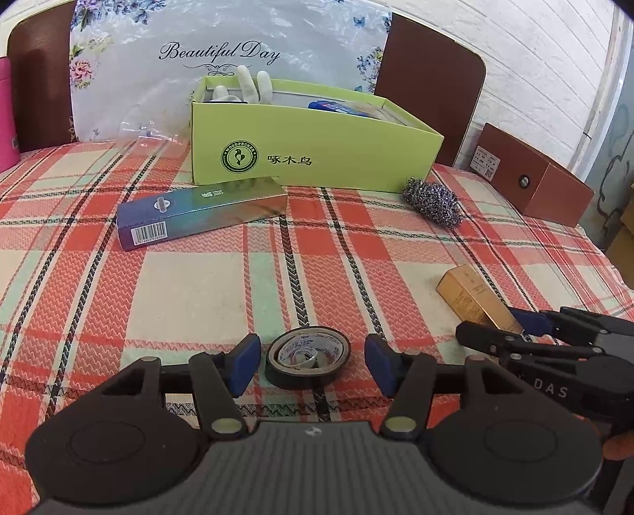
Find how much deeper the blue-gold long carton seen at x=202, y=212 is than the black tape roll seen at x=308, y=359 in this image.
6.1 centimetres
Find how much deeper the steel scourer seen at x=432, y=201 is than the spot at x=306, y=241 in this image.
6.1 centimetres
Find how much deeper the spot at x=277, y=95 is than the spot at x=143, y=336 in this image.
20.7 centimetres
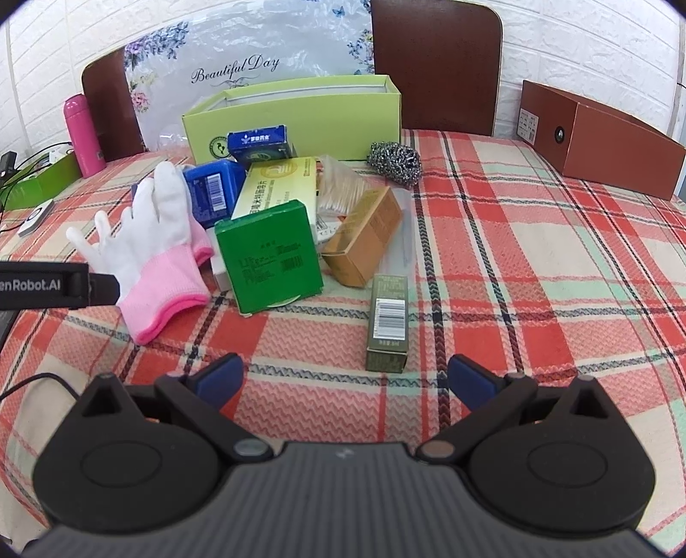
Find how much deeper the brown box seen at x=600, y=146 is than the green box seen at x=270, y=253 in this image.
10.2 centimetres
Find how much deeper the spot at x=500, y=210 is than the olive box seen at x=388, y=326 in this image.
12.6 centimetres
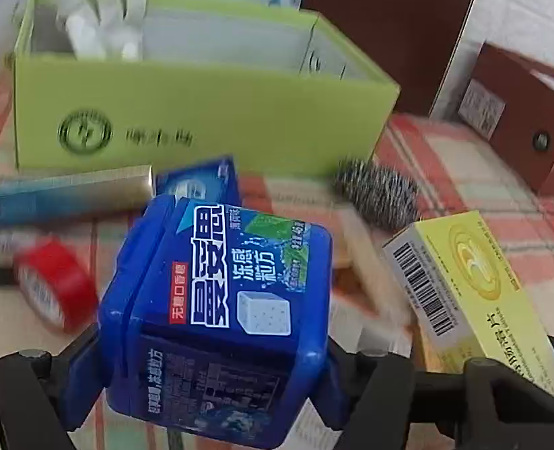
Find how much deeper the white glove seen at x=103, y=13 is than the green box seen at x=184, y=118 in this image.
6.0 centimetres
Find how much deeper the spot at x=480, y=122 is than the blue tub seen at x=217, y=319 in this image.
47.2 centimetres
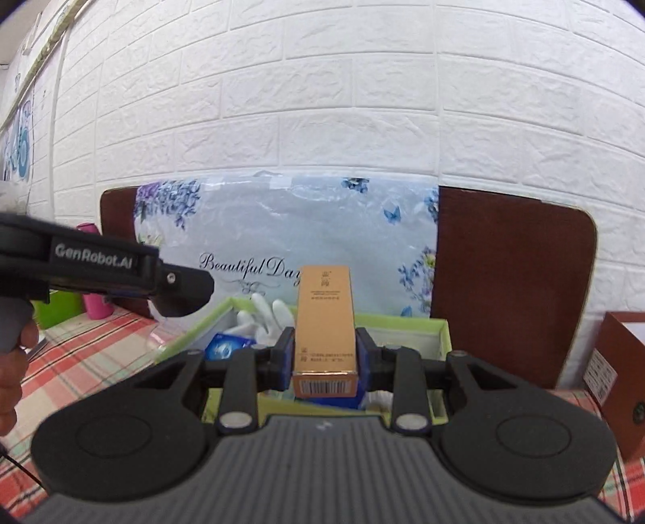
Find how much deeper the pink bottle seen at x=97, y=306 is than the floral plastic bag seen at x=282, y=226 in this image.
11.5 centimetres
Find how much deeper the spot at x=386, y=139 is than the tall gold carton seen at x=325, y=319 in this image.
18.2 centimetres
